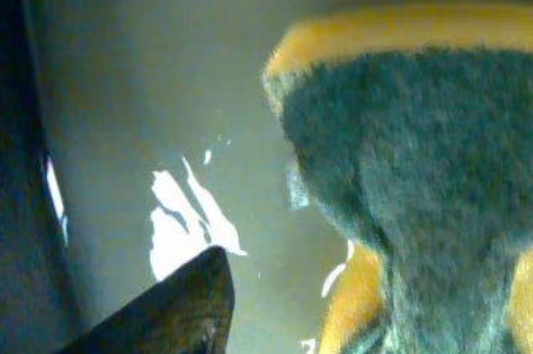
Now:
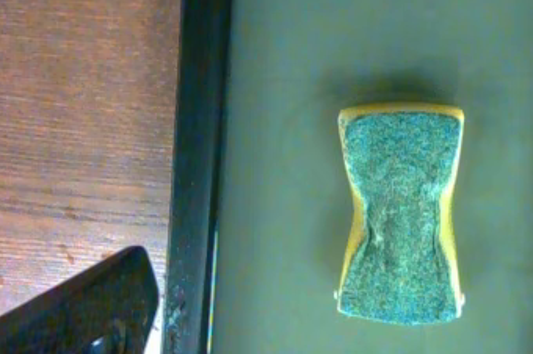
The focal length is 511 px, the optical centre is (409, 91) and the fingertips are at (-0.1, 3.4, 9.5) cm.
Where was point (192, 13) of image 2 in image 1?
out of view
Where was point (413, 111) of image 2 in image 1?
[476, 48]
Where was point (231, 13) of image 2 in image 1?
out of view
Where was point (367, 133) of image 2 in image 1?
[341, 111]
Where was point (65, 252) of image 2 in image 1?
out of view
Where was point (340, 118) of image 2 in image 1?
[270, 72]
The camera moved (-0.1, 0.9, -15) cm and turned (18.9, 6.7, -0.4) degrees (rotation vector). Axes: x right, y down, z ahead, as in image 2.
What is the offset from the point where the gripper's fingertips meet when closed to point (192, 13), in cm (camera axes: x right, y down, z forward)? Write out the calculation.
Same point in image 1: out of view, so can't triangulate
Depth by eye ≈ 21.4 cm
Right of the camera = (x - centre x) × depth / focal length = (192 - 409) × 21.4 / 511 = -9.1 cm
Down from the camera = (y - centre y) × depth / focal length = (13 - 91) × 21.4 / 511 = -3.3 cm
From the fingertips = (right, down, depth) - fingertips = (-9.1, -3.3, 21.4) - (-0.1, 3.4, 9.5) = (-9.0, -6.7, 11.9) cm
Between the fingers? no
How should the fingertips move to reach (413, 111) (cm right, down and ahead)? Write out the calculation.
Same point in image 1: (476, 48)
Lens distortion: small
Corrected for the turn = (476, 48) rotated by (-18.9, -6.7, 0.4) degrees = (416, 219)
Parallax in y = 219 - 111 = 108 px
Pixels from centre = 219 - 91 = 128 px
Depth = (focal length × move down - pixels from centre × move ahead) / parallax = (511 × 0.9 - 128 × (-15)) / 108 = (459.9 - (-1920)) / 108 = 2379.9 / 108 = 22.0 cm
Right of the camera = (x - centre x) × depth / focal length = (413 - 409) × 22.0 / 511 = 0.2 cm
Down from the camera = (y - centre y) × depth / focal length = (111 - 91) × 22.0 / 511 = 0.9 cm
From the fingertips = (right, down, depth) - fingertips = (0.2, 0.9, 22.0) - (-0.1, 3.4, 9.5) = (0.3, -2.5, 12.5) cm
Between the fingers? no
